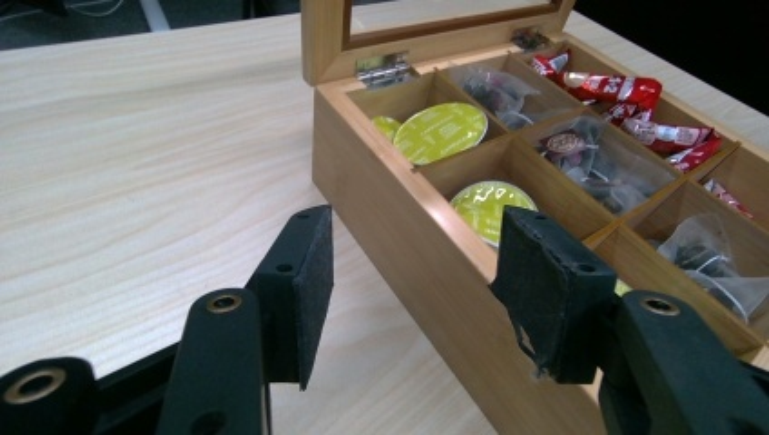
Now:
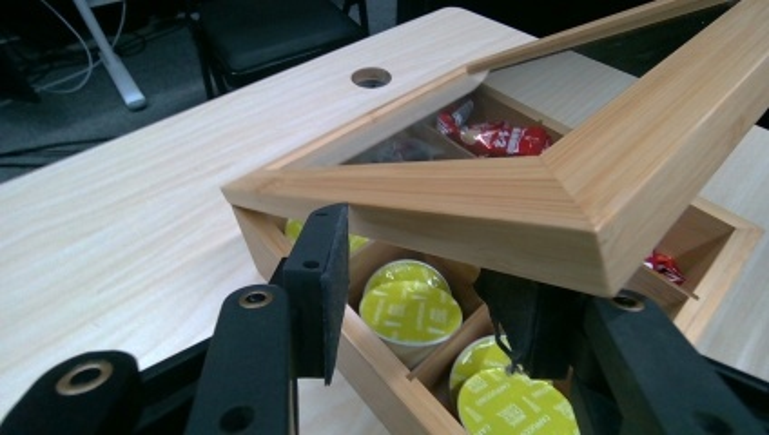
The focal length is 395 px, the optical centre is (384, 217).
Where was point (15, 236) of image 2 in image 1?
[50, 97]
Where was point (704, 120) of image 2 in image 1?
out of view
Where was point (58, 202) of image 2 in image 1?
[101, 74]
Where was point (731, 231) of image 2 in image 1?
out of view
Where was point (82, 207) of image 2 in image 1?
[126, 85]
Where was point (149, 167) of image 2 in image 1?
[202, 62]
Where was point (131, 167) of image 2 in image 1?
[183, 58]
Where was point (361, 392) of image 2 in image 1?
[425, 317]
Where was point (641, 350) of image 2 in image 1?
on the gripper
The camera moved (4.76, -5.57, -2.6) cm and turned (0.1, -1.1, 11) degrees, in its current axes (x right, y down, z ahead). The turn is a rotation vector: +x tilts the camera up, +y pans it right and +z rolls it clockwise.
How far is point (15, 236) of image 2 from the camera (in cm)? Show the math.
Same point in image 1: (50, 97)
Lens distortion: small
With the camera's turn undone = (50, 97) rotated by (-0.1, 1.1, -11) degrees = (47, 164)
Parallax in y = 164 - 236 = -72 px
Pixels from centre = 164 - 217 = -53 px
Depth = (focal length · move down - pixels from centre · move ahead) / parallax = (395 · (-5.57) - (-53) · (-2.6)) / (-72) = (-2200.15 - 137.8) / (-72) = -2337.95 / (-72) = 32.5 cm
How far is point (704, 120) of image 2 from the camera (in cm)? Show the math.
Same point in image 1: out of view, so can't triangulate
Estimated depth ≈ 7.4 cm
